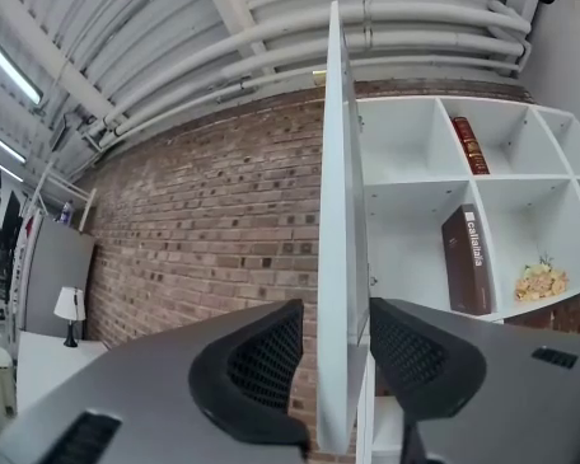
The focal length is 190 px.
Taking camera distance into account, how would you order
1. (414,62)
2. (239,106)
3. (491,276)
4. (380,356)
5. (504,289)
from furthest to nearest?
(239,106)
(414,62)
(504,289)
(491,276)
(380,356)

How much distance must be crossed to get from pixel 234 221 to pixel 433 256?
81.1 cm

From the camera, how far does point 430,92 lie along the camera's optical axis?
0.727 meters

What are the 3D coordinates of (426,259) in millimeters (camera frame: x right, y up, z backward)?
(404, -97, -487)

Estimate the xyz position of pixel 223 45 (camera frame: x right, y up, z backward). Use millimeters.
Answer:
(-448, 1025, -805)

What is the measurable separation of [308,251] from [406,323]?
66.9 centimetres

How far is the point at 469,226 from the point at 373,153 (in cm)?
48.4

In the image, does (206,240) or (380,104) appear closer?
(380,104)

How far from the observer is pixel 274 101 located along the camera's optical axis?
1127 millimetres

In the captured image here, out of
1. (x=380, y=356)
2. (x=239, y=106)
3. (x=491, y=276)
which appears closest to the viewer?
(x=380, y=356)

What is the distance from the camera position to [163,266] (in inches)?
39.55

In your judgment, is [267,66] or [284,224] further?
[267,66]

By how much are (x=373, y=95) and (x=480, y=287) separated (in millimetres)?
1083

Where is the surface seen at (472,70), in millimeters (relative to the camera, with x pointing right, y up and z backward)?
(1163, 1071, -630)

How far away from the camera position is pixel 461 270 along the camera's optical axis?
0.331 metres

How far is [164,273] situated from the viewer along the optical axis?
3.234 ft

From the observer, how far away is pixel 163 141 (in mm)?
1478

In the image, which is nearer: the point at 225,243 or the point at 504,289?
the point at 504,289

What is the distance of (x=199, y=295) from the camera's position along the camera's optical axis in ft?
2.850

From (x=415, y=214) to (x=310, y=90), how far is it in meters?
1.049

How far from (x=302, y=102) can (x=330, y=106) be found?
1148 mm

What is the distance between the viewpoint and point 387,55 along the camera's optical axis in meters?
0.735

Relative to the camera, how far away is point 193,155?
47.62 inches
